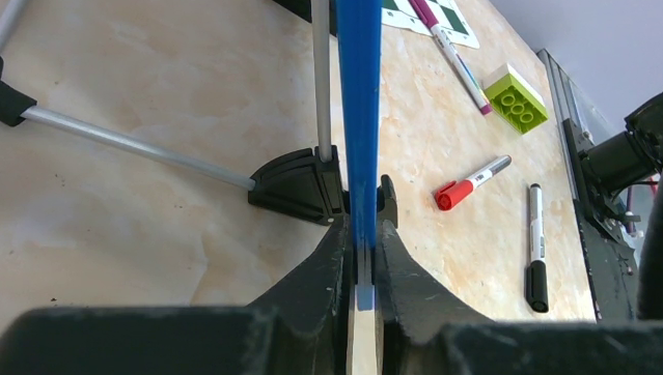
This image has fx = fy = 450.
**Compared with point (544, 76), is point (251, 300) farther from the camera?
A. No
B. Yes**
A. No

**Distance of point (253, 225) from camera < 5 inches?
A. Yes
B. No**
B. No

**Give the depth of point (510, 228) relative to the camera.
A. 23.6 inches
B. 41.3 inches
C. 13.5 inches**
C. 13.5 inches

